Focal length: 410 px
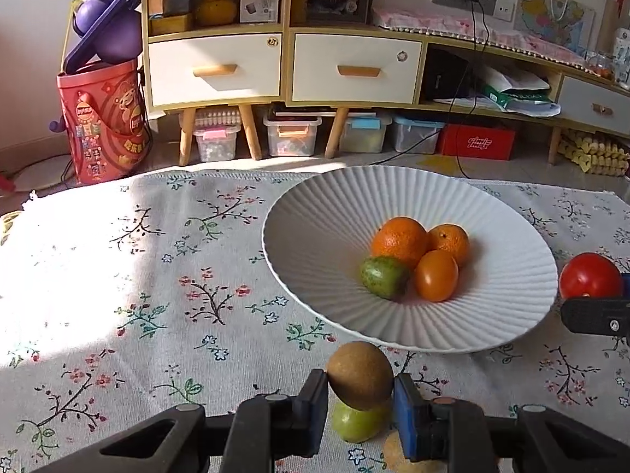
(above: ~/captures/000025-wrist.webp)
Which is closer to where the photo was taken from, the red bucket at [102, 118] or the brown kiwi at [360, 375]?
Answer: the brown kiwi
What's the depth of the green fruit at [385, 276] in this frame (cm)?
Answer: 26.2 cm
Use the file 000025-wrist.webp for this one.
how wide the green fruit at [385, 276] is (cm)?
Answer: 3.2 cm
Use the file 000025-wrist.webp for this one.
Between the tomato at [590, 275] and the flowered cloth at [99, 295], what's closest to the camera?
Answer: the tomato
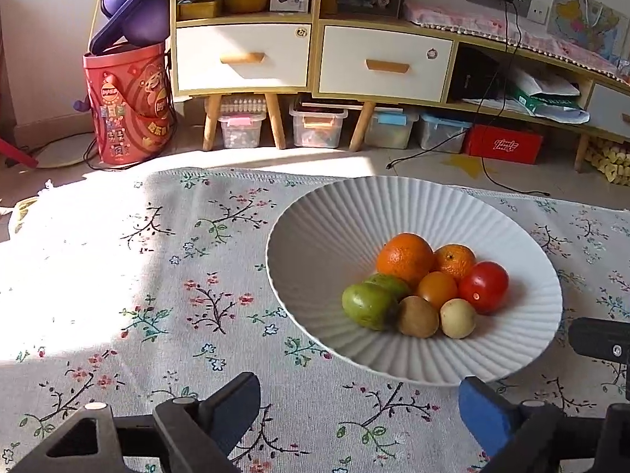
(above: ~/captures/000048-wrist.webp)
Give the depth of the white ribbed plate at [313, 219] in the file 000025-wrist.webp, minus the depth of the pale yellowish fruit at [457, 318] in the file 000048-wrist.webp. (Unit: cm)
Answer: 5.8 cm
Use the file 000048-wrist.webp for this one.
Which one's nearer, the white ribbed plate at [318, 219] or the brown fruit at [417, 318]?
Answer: the brown fruit
